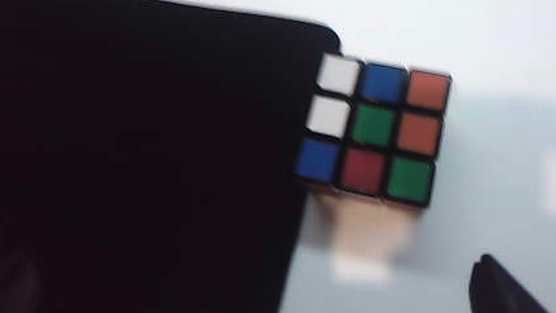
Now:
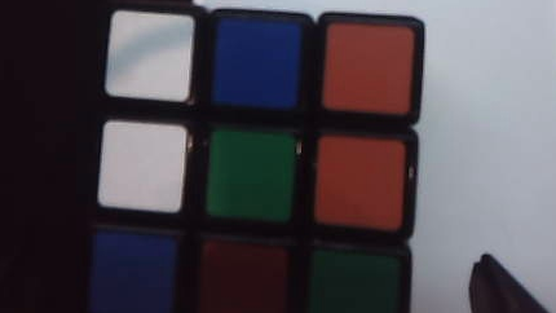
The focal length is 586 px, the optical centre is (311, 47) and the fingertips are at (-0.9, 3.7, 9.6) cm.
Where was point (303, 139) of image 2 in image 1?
[396, 113]
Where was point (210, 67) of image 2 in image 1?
[362, 82]
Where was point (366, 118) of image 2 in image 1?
[423, 110]
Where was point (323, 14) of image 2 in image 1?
[411, 70]
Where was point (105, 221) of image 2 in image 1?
[309, 136]
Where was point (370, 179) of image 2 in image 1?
[422, 132]
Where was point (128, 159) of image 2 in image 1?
[323, 112]
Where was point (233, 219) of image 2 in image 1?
[363, 142]
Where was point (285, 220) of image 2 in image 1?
[385, 145]
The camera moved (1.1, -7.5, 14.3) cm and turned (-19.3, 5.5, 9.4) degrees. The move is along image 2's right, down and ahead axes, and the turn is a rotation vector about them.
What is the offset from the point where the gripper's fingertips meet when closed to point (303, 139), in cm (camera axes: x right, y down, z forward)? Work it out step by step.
Match in image 1: (396, 113)
Lens distortion: small
With the camera's turn undone = (396, 113) rotated by (19.3, -5.5, -9.4) degrees = (333, -96)
Shift in y = -96 - 139 = -235 px
Pixels from centre = -96 - 47 = -143 px
Depth = (focal length × move down - pixels from centre × move ahead) / shift = (586 × (-7.5) - (-143) × 14.3) / (-235) = (-4395 - (-2044.9)) / (-235) = -2350.1 / (-235) = 10.0 cm
Right of the camera = (x - centre x) × depth / focal length = (303 - 311) × 10.0 / 586 = -0.1 cm
Down from the camera = (y - centre y) × depth / focal length = (139 - 47) × 10.0 / 586 = 1.6 cm
Offset = (right, down, depth) - fingertips = (-0.1, 1.6, 10.0) - (-0.9, 3.7, 9.6) = (0.8, -2.1, 0.4) cm
Would closing now pinch that exact spot? no
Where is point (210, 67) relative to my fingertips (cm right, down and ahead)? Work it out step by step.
Match in image 1: (362, 82)
Lens distortion: small
With the camera's turn undone = (362, 82) rotated by (19.3, -5.5, -9.4) degrees = (295, -123)
Shift in y = -123 - 67 = -190 px
Pixels from centre = -123 - 47 = -170 px
Depth = (focal length × move down - pixels from centre × move ahead) / shift = (586 × (-7.5) - (-170) × 14.3) / (-190) = (-4395 - (-2431)) / (-190) = -1964 / (-190) = 10.3 cm
Right of the camera = (x - centre x) × depth / focal length = (210 - 311) × 10.3 / 586 = -1.8 cm
Down from the camera = (y - centre y) × depth / focal length = (67 - 47) × 10.3 / 586 = 0.4 cm
Offset = (right, down, depth) - fingertips = (-1.8, 0.4, 10.3) - (-0.9, 3.7, 9.6) = (-0.9, -3.3, 0.7) cm
Would closing now pinch that exact spot? no
